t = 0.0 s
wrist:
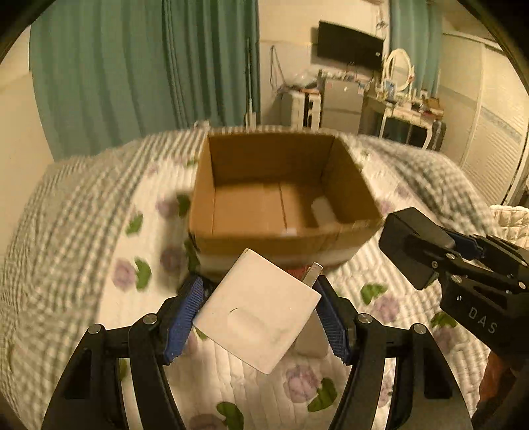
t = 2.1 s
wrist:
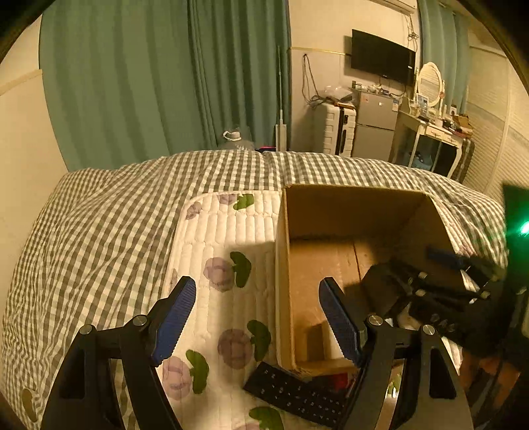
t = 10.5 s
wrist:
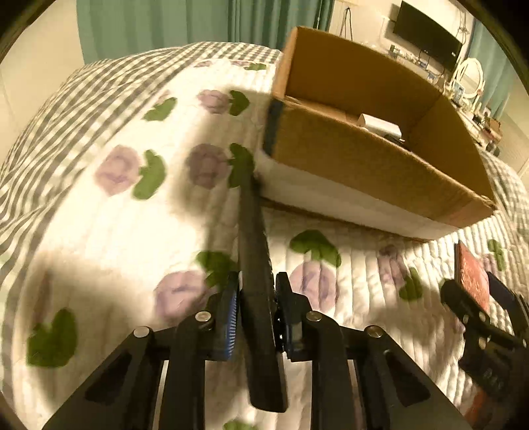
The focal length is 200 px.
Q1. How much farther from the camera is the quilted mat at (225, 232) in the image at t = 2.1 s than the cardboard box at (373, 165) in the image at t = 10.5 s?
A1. 20.8 cm.

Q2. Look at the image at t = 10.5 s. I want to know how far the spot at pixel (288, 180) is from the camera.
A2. Around 13.1 cm.

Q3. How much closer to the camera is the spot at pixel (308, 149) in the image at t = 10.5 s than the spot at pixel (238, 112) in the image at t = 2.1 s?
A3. 172.5 cm.

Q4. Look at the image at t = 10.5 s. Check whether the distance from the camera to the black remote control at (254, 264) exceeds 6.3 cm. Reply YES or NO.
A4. YES.

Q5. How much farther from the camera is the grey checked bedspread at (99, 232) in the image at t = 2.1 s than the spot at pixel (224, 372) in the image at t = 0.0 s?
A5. 6.4 cm.

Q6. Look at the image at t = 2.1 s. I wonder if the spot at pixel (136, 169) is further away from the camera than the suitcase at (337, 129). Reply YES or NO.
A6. NO.

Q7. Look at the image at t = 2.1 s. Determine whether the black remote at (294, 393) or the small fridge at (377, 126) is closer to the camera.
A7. The black remote.

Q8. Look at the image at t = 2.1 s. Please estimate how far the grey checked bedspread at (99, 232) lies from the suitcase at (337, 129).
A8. Around 168.9 cm.

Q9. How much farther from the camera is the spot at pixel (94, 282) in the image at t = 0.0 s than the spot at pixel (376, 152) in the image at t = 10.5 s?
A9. 9.9 cm.

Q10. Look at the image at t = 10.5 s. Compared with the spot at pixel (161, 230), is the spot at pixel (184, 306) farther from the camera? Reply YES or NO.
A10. NO.

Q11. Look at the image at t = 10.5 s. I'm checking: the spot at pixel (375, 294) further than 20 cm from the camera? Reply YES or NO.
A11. NO.

